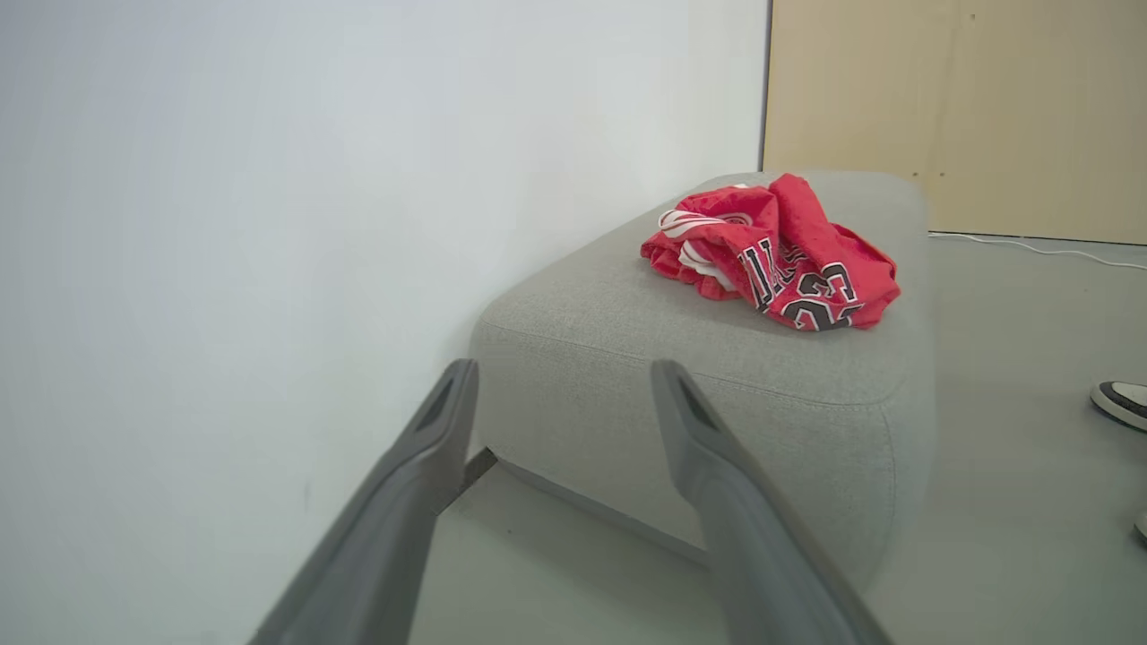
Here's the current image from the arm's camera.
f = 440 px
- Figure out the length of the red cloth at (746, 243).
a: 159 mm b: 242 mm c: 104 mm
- b
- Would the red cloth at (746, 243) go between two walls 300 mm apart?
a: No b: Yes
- b
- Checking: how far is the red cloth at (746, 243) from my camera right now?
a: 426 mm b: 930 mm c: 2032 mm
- a
